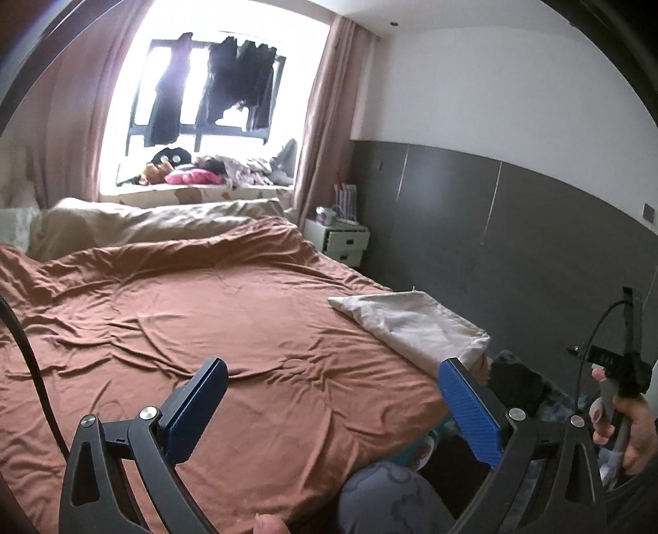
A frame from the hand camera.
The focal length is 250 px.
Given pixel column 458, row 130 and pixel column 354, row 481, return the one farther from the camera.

Pixel column 458, row 130 is more distant.

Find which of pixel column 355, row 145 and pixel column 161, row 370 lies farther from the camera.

Pixel column 355, row 145 is deeper.

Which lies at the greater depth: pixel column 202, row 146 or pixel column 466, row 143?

Probably pixel column 202, row 146.

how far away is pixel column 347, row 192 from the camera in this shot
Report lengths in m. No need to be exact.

1.9 meters, roughly.

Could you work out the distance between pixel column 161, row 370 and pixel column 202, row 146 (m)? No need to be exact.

Close to 2.3 meters.

